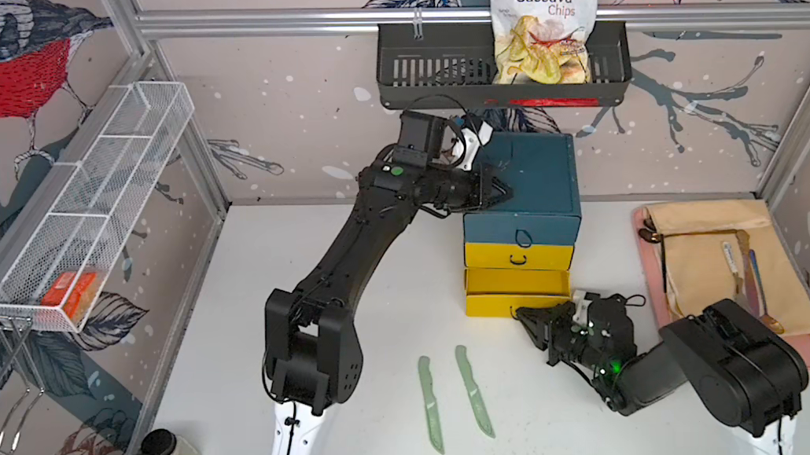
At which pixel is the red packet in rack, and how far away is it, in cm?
(73, 291), 65.2 cm
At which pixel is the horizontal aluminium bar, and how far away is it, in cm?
(734, 19), 94.6 cm
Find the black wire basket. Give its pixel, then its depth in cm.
(421, 64), 95.8 cm
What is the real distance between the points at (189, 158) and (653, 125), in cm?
94.5
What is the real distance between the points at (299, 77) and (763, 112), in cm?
92.1
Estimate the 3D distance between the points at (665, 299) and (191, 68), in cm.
96.2
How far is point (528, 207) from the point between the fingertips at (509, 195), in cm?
4.0
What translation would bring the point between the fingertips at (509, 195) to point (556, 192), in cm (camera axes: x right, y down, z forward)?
7.6, -0.4, 0.3
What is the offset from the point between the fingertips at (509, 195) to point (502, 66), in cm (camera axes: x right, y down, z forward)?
-1.4, -19.9, -3.4
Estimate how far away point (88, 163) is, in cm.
79.4
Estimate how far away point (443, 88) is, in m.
1.076
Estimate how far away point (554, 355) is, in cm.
94.7
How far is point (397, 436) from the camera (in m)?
0.902
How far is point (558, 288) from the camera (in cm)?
107.4
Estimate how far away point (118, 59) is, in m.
0.939
